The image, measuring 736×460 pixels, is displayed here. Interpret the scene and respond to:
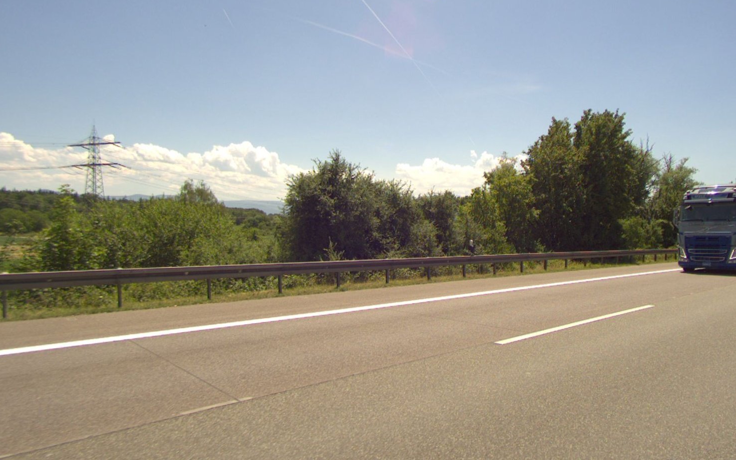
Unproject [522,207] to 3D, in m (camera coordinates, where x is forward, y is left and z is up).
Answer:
(31.34, -9.80, 1.39)

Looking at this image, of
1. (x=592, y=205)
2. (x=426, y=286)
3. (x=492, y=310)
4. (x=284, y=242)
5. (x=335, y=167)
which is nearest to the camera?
(x=492, y=310)

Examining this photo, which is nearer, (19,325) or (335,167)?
(19,325)

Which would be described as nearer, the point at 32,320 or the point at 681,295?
the point at 32,320

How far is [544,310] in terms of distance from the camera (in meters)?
9.89

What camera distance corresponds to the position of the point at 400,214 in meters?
21.4

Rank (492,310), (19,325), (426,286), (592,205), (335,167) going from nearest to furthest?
(19,325) → (492,310) → (426,286) → (335,167) → (592,205)

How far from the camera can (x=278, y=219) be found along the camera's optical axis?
19077 mm

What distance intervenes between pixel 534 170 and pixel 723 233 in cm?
1332

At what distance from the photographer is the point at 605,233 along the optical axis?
32683mm

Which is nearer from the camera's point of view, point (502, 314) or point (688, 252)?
point (502, 314)

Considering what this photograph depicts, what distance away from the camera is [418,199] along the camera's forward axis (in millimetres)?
21086

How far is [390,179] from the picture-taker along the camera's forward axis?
21.0 m

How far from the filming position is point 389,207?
21.2 metres

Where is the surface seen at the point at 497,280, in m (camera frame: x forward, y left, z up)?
(16.22, -4.27, -1.60)

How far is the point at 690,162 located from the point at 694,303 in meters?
71.1

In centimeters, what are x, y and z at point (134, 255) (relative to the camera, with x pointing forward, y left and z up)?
(2412, 1124, -118)

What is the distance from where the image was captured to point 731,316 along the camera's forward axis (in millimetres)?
8997

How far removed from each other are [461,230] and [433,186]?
105 inches

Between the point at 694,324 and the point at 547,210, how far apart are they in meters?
23.8

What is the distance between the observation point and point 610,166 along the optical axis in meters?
31.8

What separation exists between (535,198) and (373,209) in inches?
555

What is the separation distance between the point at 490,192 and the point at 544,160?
9.97 m
